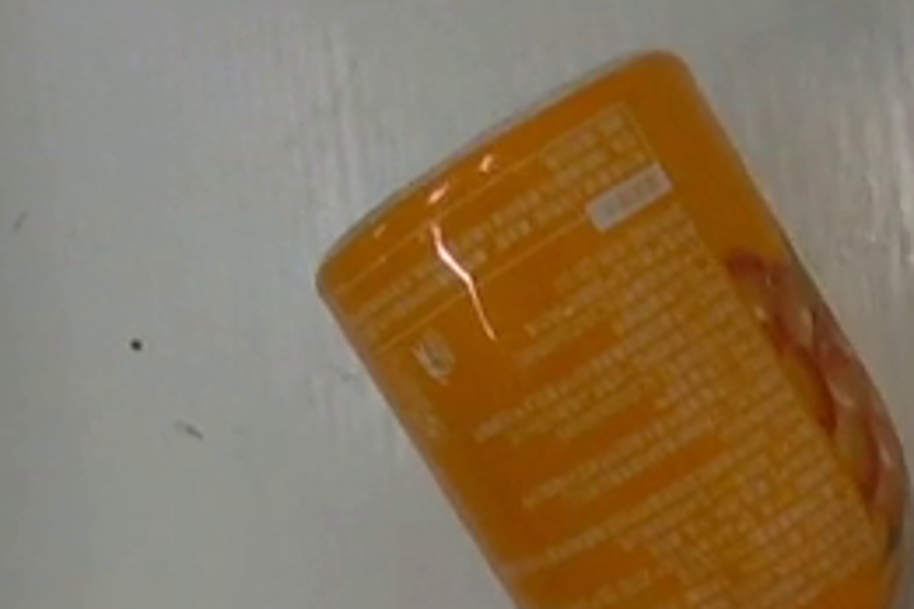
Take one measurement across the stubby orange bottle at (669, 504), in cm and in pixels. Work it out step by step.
Physical size ≈ 5.9 cm
Opposite edges: (516, 600), (869, 380)
Size in the image = √((869 − 516)² + (600 − 380)²) = 416 px
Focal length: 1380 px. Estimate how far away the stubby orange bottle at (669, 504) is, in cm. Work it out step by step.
Distance = focal length × physical size / size in the image = 1380 × 5.9 / 416 = 19.6 cm
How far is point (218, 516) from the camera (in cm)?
27.1
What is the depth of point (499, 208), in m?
0.174
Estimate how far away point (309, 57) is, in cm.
26.0
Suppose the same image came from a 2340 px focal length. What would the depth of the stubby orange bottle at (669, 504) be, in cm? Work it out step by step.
Distance = focal length × physical size / size in the image = 2340 × 5.9 / 416 = 33.2 cm
